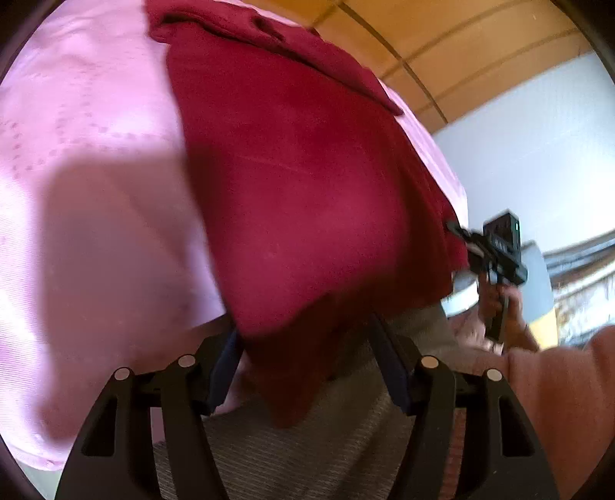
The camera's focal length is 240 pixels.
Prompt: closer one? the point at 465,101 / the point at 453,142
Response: the point at 465,101

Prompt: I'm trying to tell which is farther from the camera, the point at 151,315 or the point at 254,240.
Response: the point at 254,240

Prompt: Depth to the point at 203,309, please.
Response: approx. 98 millimeters

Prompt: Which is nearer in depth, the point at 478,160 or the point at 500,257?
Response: the point at 500,257

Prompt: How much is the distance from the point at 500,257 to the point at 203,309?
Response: approx. 417 millimeters

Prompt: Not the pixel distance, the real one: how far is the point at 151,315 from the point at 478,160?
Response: approx. 1612 millimeters

